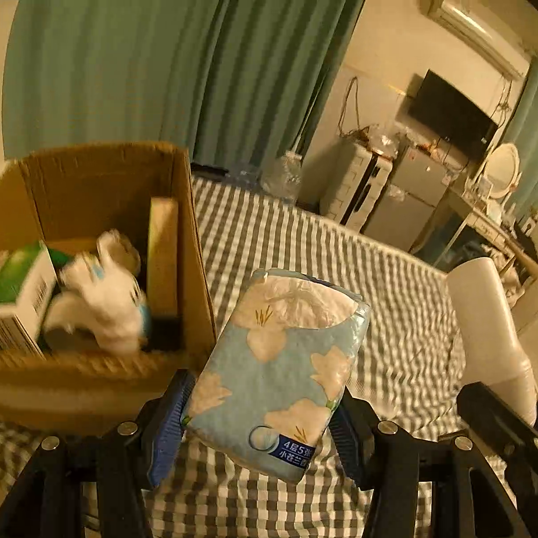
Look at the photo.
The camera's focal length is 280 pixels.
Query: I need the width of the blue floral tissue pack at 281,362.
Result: 5.0 centimetres
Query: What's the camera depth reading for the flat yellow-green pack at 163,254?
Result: 21.2 centimetres
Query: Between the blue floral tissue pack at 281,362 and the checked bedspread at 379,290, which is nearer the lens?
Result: the blue floral tissue pack
